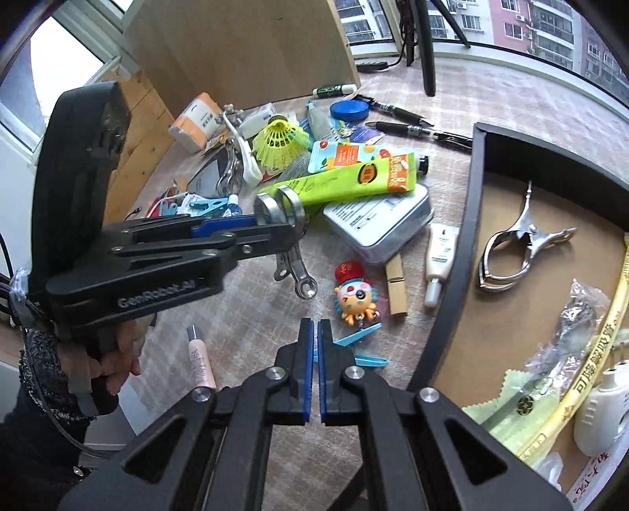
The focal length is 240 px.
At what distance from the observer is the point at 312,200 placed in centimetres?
19.9

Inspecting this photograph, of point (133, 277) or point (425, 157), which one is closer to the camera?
point (133, 277)

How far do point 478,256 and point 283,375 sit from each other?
161 mm

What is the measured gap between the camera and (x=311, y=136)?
25.2cm

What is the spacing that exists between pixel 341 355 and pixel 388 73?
403 millimetres

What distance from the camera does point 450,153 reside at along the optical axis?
196mm

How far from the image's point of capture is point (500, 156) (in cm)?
14.7

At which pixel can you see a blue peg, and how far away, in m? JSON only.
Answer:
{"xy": [371, 361], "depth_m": 0.156}

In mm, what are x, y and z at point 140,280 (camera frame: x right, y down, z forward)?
(-63, 6, 70)

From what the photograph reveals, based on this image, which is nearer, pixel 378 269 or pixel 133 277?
pixel 133 277

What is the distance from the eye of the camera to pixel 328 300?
0.639 feet

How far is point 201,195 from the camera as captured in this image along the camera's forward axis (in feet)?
1.020

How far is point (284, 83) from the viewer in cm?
33.1

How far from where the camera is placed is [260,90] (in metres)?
0.362

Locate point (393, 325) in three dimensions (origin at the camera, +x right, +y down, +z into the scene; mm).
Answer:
(57, 46, 166)

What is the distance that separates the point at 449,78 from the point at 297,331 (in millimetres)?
390

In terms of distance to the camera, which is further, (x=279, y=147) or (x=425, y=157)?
(x=279, y=147)

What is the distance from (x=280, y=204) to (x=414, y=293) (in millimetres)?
115
